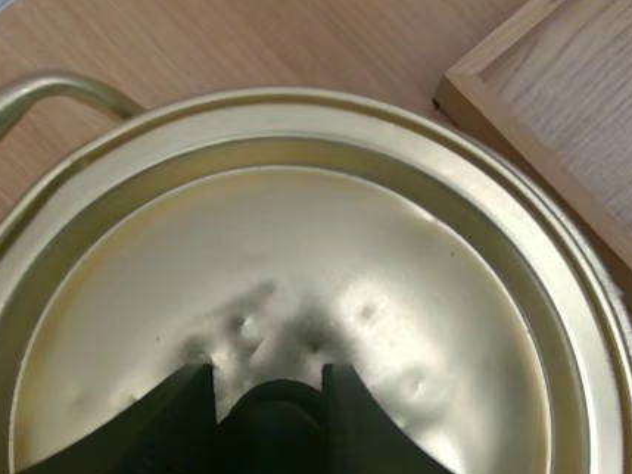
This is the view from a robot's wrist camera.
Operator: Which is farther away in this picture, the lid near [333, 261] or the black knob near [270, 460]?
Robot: lid
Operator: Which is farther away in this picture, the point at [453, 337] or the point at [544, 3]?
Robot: point at [544, 3]
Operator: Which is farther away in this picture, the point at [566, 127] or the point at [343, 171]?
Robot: point at [566, 127]
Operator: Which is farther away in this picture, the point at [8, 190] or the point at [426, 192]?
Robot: point at [8, 190]
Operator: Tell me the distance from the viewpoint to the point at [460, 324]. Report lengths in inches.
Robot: 5.5
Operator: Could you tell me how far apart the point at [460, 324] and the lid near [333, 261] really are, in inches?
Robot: 1.4
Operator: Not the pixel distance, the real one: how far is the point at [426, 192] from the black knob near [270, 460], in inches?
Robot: 2.8
